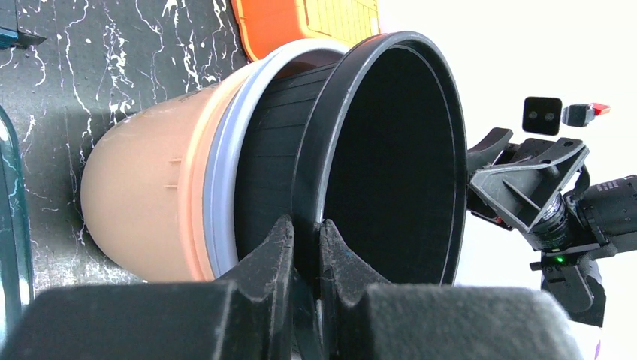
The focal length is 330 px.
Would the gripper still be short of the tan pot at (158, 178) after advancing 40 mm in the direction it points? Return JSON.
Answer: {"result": true}
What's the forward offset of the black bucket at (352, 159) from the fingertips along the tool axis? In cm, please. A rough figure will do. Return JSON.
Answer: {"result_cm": 13}
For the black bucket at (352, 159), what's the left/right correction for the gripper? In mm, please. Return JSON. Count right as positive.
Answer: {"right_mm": 39}
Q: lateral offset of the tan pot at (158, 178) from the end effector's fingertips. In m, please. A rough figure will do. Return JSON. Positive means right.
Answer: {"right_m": -0.10}
